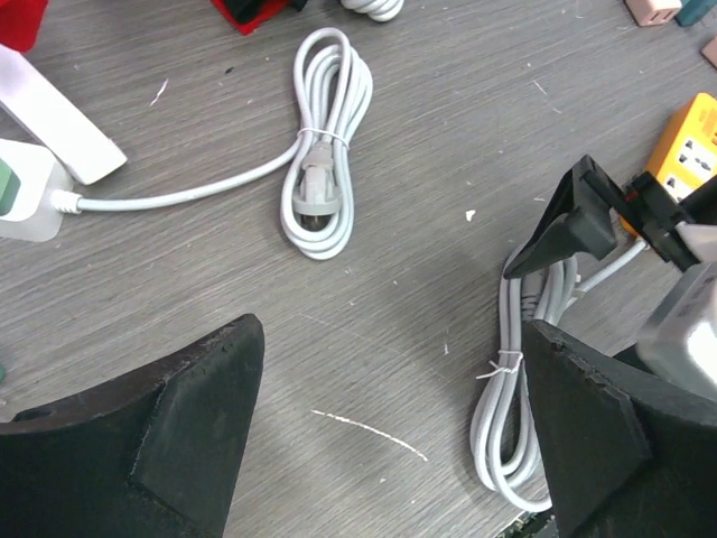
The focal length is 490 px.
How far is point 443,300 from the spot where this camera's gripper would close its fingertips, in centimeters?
19.6

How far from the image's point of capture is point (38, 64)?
0.34 meters

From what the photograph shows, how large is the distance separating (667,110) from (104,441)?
1.722 feet

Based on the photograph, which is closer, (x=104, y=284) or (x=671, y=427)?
(x=671, y=427)

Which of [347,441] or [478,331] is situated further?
[478,331]

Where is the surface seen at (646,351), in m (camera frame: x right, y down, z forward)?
(0.091, 0.026, 0.145)

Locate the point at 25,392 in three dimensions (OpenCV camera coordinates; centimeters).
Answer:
(-18.3, 6.9, 28.1)

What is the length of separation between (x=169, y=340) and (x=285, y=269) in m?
0.08

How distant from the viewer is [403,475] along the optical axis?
11.71 inches

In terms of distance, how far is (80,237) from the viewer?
0.31 m

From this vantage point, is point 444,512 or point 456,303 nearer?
point 444,512

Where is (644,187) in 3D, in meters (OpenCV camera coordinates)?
(0.146, -0.042, 0.235)

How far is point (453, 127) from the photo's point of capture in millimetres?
388

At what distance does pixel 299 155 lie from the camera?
0.33 meters

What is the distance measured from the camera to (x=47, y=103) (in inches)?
12.28

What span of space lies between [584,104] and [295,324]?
32.4cm

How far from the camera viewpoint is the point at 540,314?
316 mm

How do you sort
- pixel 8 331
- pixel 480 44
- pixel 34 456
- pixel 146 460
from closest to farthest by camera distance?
pixel 34 456, pixel 146 460, pixel 8 331, pixel 480 44

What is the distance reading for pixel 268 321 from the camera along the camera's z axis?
12.39 inches

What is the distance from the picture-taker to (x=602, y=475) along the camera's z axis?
87mm

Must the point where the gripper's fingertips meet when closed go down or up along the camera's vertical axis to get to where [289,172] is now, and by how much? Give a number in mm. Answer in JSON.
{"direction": "up", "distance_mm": 82}

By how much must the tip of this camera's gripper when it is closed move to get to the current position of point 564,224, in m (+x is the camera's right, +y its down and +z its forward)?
(0.079, -0.038, 0.055)

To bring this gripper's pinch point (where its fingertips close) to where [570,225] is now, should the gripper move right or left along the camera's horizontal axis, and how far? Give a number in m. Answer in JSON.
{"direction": "right", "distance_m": 0.077}

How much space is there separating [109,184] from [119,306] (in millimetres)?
82

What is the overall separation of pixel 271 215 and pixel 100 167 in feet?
0.34

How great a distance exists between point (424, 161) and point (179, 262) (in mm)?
190

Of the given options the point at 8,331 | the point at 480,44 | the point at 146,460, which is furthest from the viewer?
the point at 480,44
